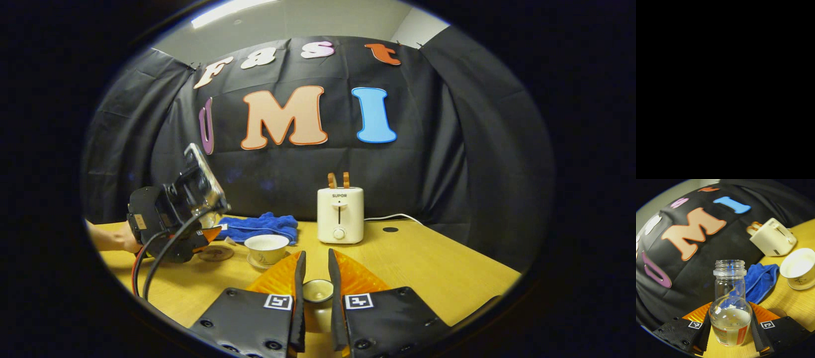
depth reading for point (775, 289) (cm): 20.5
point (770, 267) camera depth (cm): 25.7
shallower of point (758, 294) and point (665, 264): point (758, 294)
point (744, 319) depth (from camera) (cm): 7.7
